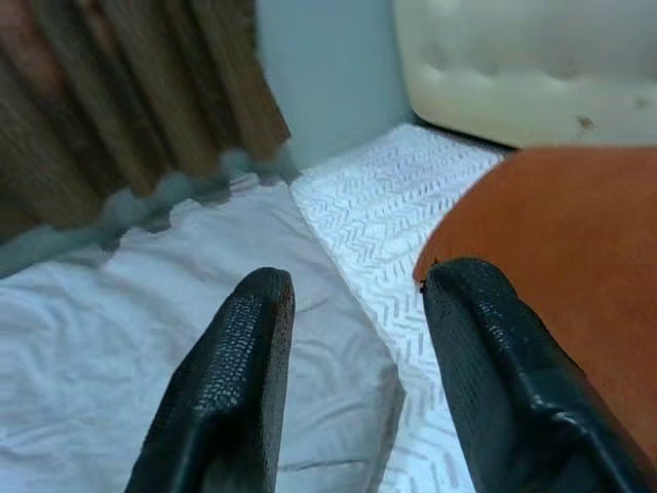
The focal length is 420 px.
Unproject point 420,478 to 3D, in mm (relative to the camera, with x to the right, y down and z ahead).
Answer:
(79, 208, 372)

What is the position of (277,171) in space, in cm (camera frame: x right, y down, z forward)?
(-12.9, -17.7, 98.5)

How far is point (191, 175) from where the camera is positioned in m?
0.86

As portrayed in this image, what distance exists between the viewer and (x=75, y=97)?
724 mm

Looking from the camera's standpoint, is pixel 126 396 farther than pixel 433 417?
Yes

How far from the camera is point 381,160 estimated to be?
3.018 feet

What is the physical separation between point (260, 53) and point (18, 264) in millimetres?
683

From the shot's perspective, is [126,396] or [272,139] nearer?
[126,396]

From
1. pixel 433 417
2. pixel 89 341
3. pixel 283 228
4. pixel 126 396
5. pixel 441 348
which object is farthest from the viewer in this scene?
pixel 283 228

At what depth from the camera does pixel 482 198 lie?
1.553ft

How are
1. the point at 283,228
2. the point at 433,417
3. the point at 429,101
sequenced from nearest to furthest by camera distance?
the point at 433,417, the point at 283,228, the point at 429,101

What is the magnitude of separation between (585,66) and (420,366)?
1.507 ft

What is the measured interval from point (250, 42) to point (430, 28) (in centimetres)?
35.5

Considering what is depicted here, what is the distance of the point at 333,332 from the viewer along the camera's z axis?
1.724 ft

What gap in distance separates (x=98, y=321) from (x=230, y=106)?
467 mm

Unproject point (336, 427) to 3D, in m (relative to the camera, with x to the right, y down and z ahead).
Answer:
(0.003, 0.166, 0.380)

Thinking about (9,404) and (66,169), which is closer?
(9,404)

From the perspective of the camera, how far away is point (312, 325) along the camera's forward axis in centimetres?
54.7

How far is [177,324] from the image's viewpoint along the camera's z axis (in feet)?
2.05

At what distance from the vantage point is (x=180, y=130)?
79.8cm

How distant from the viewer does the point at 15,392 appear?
1.964ft

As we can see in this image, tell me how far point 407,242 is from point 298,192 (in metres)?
0.34
